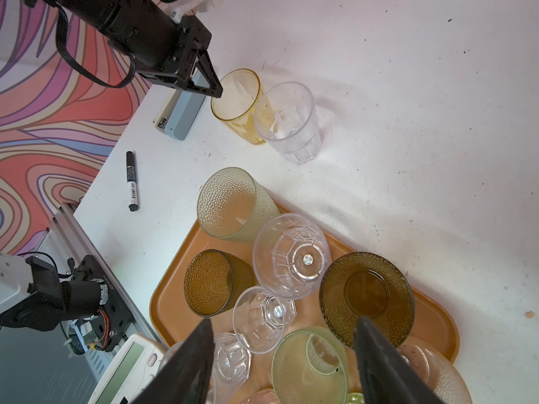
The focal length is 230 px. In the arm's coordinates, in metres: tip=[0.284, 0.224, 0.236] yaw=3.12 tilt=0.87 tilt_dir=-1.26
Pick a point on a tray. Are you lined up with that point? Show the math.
Tray: pixel (173, 317)
Where the gripper would land if lowered vertically: (328, 306)
Error right in the image ≈ -0.275 m
Error up in the image ≈ -0.026 m
Image right, in the arm's axes = (cos(yaw), sin(yaw)) = (cos(3.12), sin(3.12)) = (-1.000, 0.022)
Image up, in the arm's axes = (-sin(yaw), cos(yaw)) = (-0.022, -1.000)
Move = error right * image right + error up * image up = -0.275 * (-1.000, 0.022) + (-0.026) * (-0.022, -1.000) = (0.276, 0.020) m
New position = tip + move = (0.284, 0.224) + (0.276, 0.020) = (0.560, 0.244) m
Distance to move = sqrt(0.276^2 + 0.020^2) = 0.277 m
Lined up (within 0.02 m)? 0.277 >= 0.02, so no
